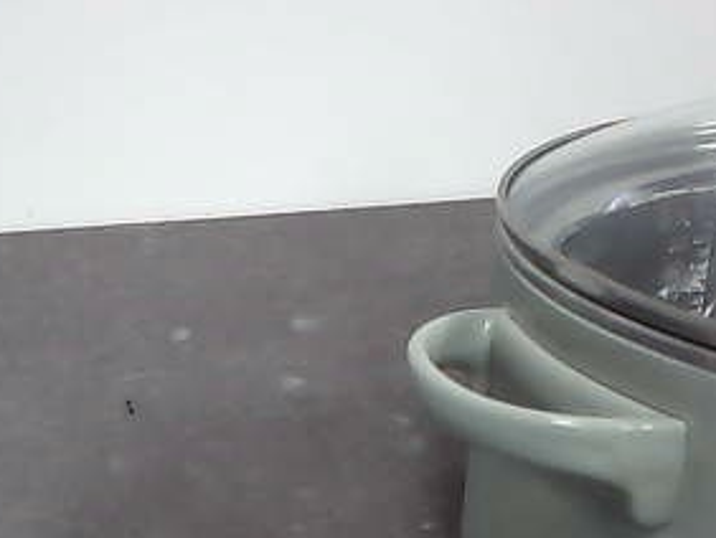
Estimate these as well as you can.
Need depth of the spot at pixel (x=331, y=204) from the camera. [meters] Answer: 0.845 m
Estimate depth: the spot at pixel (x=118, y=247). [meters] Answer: 0.755 m
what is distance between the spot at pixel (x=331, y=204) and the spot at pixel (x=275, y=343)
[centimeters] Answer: 26.5 cm
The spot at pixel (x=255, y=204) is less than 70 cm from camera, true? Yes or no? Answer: no
